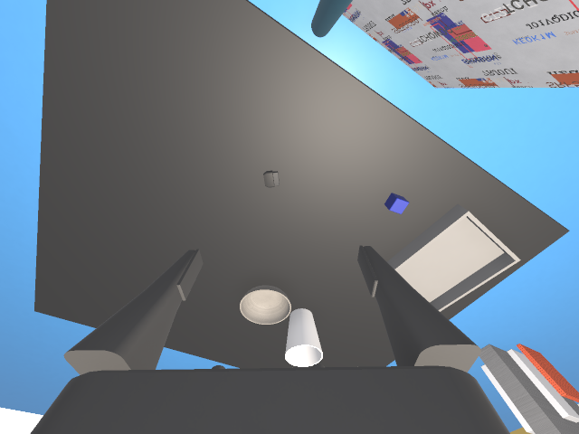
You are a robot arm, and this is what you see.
Input: Give the 3D distance separating the bowl at (265, 305) and the cup at (302, 336). Use cm. No need to be exact. Number only.
Output: 12
Input: Find the depth of the cup at (302, 336). Use cm. No need to be exact. Number only.
Output: 52
Input: From the camera's point of view, how much farther is the bowl at (265, 305) than the plug at (271, 178), in cm? No need to be exact. Number only.
Output: 17
